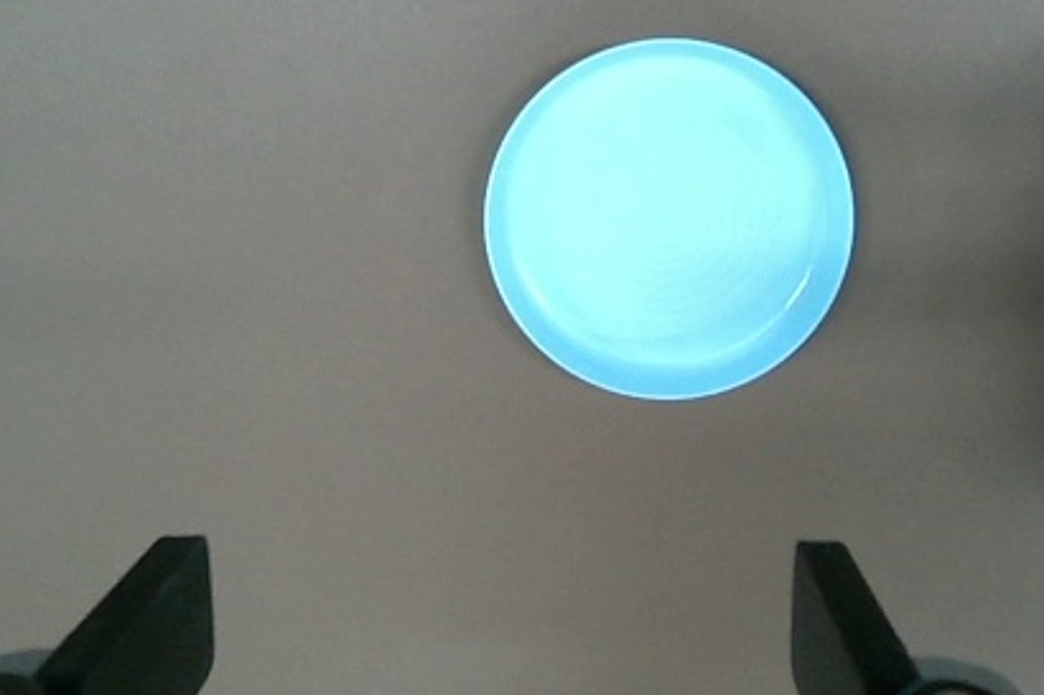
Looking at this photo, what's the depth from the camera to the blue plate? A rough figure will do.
about 20 inches
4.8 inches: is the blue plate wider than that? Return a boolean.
true
